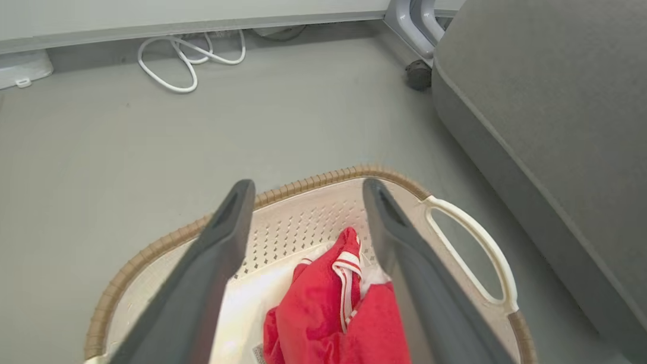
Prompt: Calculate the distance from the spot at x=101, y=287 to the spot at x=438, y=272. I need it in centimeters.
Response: 37.9 centimeters.

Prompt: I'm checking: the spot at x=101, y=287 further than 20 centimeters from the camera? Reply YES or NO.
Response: YES.

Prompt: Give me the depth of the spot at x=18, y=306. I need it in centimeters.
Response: 28.6 centimeters.

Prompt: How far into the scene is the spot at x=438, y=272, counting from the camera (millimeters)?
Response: 67 millimeters.

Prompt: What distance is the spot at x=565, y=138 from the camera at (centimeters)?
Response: 32.3 centimeters.

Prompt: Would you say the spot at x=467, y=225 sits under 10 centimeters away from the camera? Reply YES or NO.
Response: NO.

